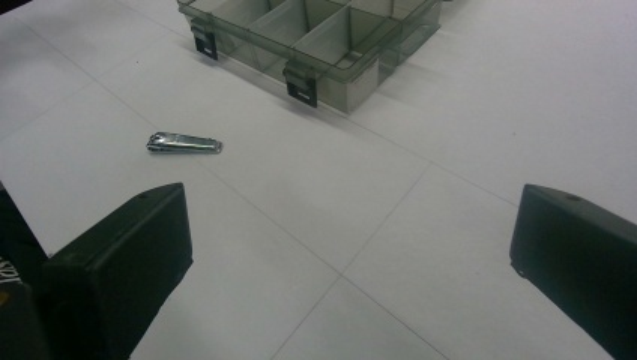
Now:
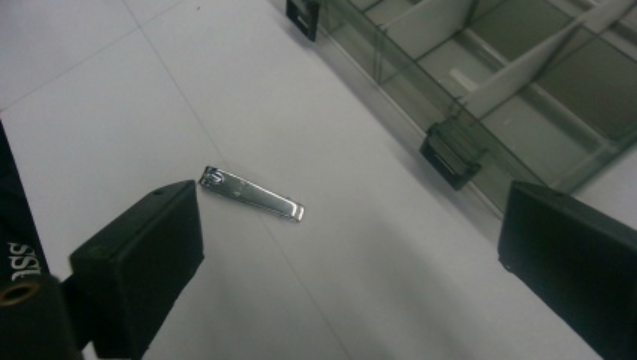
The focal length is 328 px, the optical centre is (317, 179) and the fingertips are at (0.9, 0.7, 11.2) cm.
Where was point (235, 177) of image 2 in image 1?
[171, 134]
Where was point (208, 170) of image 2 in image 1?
[152, 136]
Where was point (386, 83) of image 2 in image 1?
[266, 70]
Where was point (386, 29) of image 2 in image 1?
[249, 28]
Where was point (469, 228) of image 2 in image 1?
[328, 127]
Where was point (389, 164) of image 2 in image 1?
[273, 109]
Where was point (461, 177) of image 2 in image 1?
[312, 97]
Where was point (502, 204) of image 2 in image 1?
[344, 107]
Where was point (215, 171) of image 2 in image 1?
[157, 135]
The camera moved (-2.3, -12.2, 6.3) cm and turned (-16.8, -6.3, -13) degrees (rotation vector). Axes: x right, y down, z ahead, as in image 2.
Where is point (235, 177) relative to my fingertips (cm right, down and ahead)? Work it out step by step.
Match in image 1: (171, 134)
Lens distortion: small
Corrected for the turn = (171, 134) rotated by (16.8, 6.3, 13) degrees = (226, 3)
Shift in y = 3 − 177 = -174 px
Pixels from centre = 3 − 179 = -176 px
Depth = (focal length × move down − pixels from centre × move ahead) / shift = (328 × (-12.2) − (-176) × 6.3) / (-174) = (-4001.6 − (-1108.8)) / (-174) = -2892.8 / (-174) = 16.6 cm
Right of the camera = (x − centre x) × depth / focal length = (235 − 317) × 16.6 / 328 = -4.2 cm
Down from the camera = (y − centre y) × depth / focal length = (177 − 179) × 16.6 / 328 = -0.1 cm
From the fingertips = (right, down, depth) − fingertips = (-4.2, -0.1, 16.6) − (0.9, 0.7, 11.2) = (-5.1, -0.8, 5.4) cm
Between the fingers? no
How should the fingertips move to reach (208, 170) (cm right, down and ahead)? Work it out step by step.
Match in image 1: (152, 136)
Lens distortion: small
Corrected for the turn = (152, 136) rotated by (16.8, 6.3, 13) degrees = (206, 1)
Shift in y = 1 − 170 = -169 px
Pixels from centre = 1 − 179 = -178 px
Depth = (focal length × move down − pixels from centre × move ahead) / shift = (328 × (-12.2) − (-178) × 6.3) / (-169) = (-4001.6 − (-1121.4)) / (-169) = -2880.2 / (-169) = 17.0 cm
Right of the camera = (x − centre x) × depth / focal length = (208 − 317) × 17.0 / 328 = -5.6 cm
Down from the camera = (y − centre y) × depth / focal length = (170 − 179) × 17.0 / 328 = -0.5 cm
From the fingertips = (right, down, depth) − fingertips = (-5.6, -0.5, 17.0) − (0.9, 0.7, 11.2) = (-6.5, -1.2, 5.8) cm
Between the fingers? no
